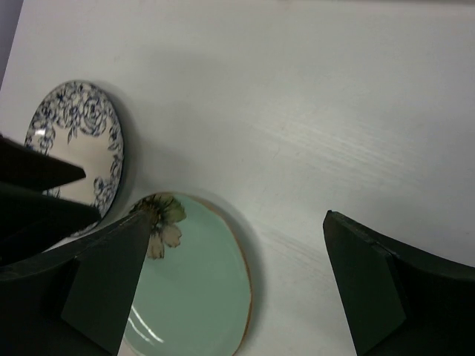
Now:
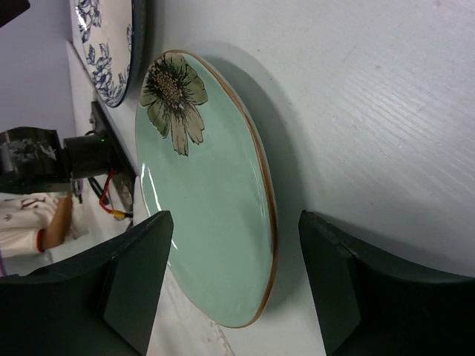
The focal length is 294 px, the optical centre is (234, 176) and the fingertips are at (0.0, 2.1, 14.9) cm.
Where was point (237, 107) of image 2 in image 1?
[217, 215]
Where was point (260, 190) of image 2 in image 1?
[238, 261]
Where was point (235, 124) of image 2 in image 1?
[214, 225]
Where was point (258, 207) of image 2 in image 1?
[237, 272]
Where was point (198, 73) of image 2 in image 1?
[182, 202]
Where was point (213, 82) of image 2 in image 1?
[195, 205]
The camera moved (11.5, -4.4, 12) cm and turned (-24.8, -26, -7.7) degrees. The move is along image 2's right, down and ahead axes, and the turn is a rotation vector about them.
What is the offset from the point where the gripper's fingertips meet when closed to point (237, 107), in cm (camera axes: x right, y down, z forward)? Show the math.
Match in image 1: (217, 215)
Lens distortion: small
Without the rotation = (217, 215) rotated by (24.8, 26, 7.7) degrees = (365, 88)
Shift in x = 365 - 237 = 128 px
Pixels from centre = 365 - 234 = 131 px
Depth = (focal length * move right - pixels from centre * move ahead) / shift = (294 * 11.5 - 131 * 12) / 128 = (3381 - 1572) / 128 = 1809 / 128 = 14.1 cm
Right of the camera = (x - centre x) * depth / focal length = (237 - 234) * 14.1 / 294 = 0.1 cm
Down from the camera = (y - centre y) * depth / focal length = (107 - 176) * 14.1 / 294 = -3.3 cm
Offset = (right, down, depth) - fingertips = (0.1, -3.3, 14.1) - (0.0, 2.1, 14.9) = (0.1, -5.4, -0.8) cm
Is that point where the fingertips would close? no
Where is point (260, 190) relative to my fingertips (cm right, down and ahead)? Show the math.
Match in image 1: (238, 261)
Lens distortion: small
Without the rotation = (238, 261) rotated by (24.8, 26, 7.7) degrees = (378, 141)
Shift in x = 378 - 260 = 118 px
Pixels from centre = 378 - 234 = 144 px
Depth = (focal length * move right - pixels from centre * move ahead) / shift = (294 * 11.5 - 144 * 12) / 118 = (3381 - 1728) / 118 = 1653 / 118 = 14.0 cm
Right of the camera = (x - centre x) * depth / focal length = (260 - 234) * 14.0 / 294 = 1.2 cm
Down from the camera = (y - centre y) * depth / focal length = (190 - 176) * 14.0 / 294 = 0.7 cm
Offset = (right, down, depth) - fingertips = (1.2, 0.7, 14.0) - (0.0, 2.1, 14.9) = (1.2, -1.4, -0.9) cm
Is that point where the fingertips would close? maybe
